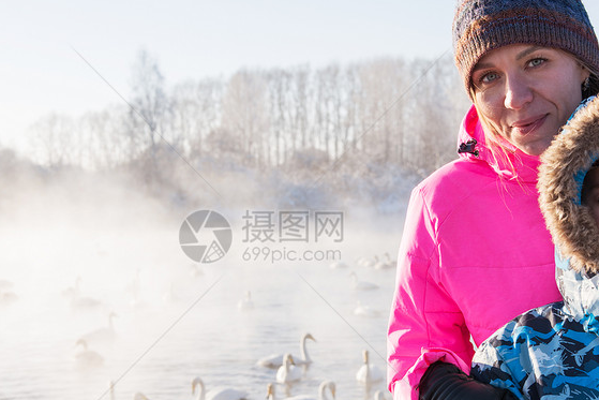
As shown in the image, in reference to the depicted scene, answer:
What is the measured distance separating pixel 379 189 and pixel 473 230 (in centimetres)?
2151

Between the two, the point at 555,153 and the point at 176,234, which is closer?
the point at 555,153

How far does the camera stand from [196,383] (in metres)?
7.67

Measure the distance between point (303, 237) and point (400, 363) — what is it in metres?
17.5

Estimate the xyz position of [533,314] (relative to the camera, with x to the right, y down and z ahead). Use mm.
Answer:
(383, 189, 1154)

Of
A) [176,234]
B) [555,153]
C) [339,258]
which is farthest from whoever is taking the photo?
[176,234]

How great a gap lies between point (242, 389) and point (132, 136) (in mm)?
18108

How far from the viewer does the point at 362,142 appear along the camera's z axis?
89.1ft

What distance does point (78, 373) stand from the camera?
899cm

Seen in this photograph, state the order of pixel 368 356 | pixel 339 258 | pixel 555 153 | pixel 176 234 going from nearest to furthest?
pixel 555 153 < pixel 368 356 < pixel 339 258 < pixel 176 234

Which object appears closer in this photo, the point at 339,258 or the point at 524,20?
the point at 524,20

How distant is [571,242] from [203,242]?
19880 millimetres

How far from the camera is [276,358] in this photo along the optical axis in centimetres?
896

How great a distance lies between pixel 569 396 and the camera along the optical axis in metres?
1.05

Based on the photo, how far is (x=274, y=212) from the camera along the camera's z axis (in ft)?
60.8

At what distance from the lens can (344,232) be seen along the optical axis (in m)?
23.4

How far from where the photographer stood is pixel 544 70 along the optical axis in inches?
54.7

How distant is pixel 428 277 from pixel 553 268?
23cm

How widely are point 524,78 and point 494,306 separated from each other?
445 millimetres

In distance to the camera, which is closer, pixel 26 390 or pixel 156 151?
pixel 26 390

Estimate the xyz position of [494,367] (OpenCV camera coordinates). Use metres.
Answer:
(0.32, 0.27, 1.14)

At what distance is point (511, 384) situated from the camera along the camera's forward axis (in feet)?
3.68

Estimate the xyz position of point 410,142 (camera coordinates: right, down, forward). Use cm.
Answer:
(409, -212, 2601)
